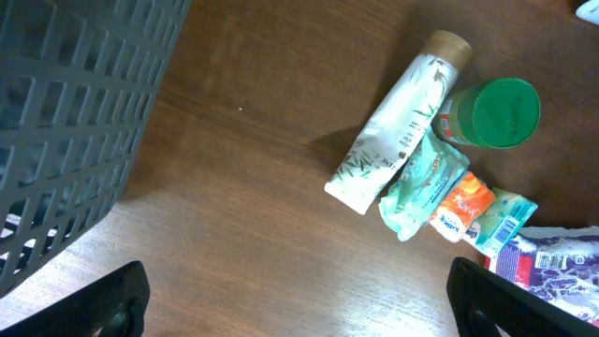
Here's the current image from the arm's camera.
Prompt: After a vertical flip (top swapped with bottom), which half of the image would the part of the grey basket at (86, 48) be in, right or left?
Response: Left.

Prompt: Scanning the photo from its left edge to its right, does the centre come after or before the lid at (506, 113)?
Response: Before.

